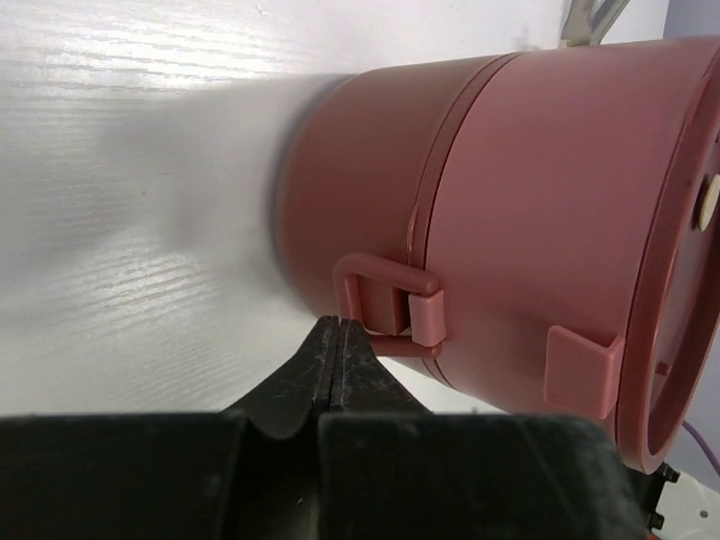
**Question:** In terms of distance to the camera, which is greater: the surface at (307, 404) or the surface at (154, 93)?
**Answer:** The surface at (154, 93)

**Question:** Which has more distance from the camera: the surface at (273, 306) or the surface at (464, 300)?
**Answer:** The surface at (273, 306)

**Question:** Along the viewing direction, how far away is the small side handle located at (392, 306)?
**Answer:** 156 millimetres

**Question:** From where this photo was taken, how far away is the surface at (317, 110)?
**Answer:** 210 millimetres

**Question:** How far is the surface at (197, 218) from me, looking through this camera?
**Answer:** 197 millimetres

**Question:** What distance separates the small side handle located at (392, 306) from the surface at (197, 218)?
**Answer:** 95 millimetres

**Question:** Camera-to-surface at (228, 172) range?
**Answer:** 203 millimetres

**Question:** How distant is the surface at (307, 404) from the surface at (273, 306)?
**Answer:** 160 millimetres

